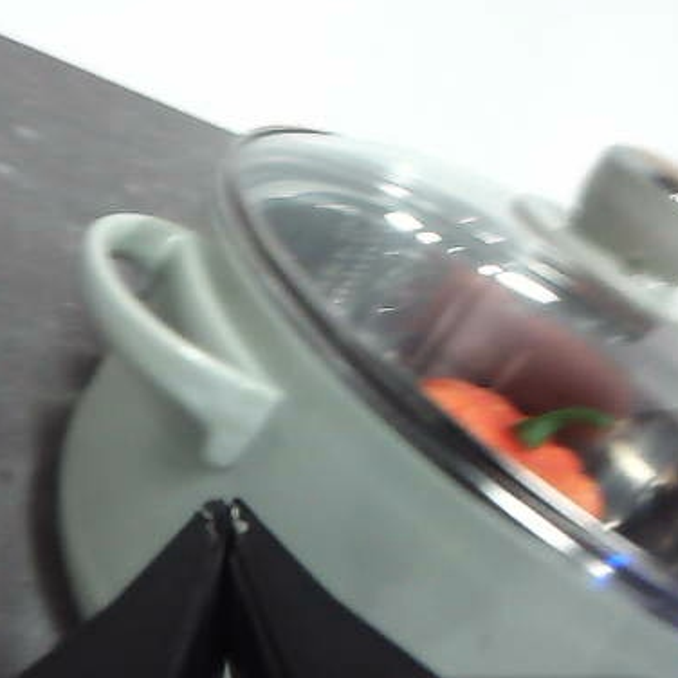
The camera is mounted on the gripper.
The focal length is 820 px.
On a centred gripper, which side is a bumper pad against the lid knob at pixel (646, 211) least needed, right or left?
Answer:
left
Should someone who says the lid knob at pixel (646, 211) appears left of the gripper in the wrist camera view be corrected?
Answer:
yes
